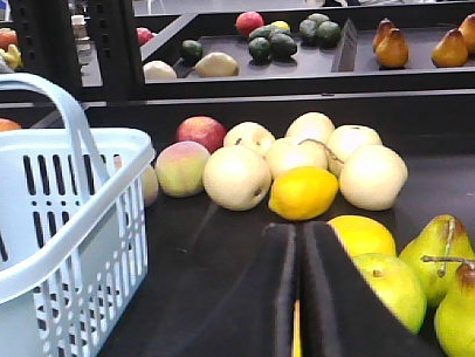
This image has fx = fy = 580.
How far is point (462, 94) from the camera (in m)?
0.910
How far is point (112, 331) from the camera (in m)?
0.537
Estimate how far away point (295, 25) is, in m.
1.690
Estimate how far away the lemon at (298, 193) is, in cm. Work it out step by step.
Physical size ≈ 8.1 cm
Endpoints: (270, 193), (336, 193)
Apparent size = 336 - 270 = 66 px
Distance from the camera = focal length · physical size / apparent size = 580 · 8.1 / 66 = 71.2 cm
